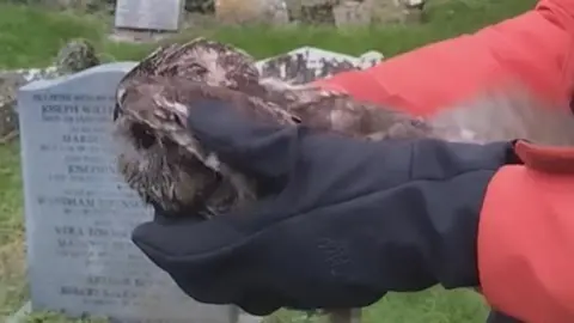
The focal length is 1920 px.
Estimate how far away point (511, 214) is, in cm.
117.2
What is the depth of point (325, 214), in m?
1.204
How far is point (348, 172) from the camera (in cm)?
120.6
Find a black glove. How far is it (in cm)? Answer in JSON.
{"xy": [327, 219], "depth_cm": 120.4}
